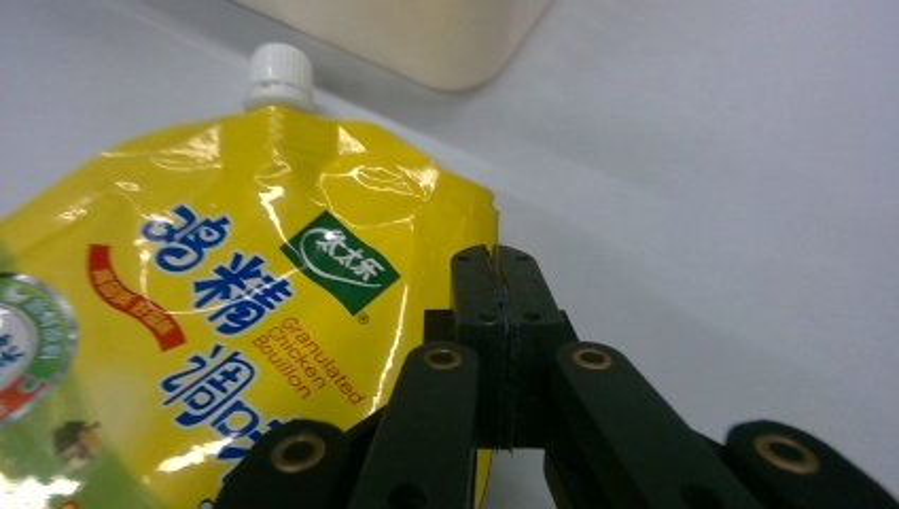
From the camera, how far is the white screw cap? Give it in centimeters. Just the number.
=> 13.5
Tell me the width of the white screw cap in the real world. Give it in centimeters. Just the number.
=> 1.9
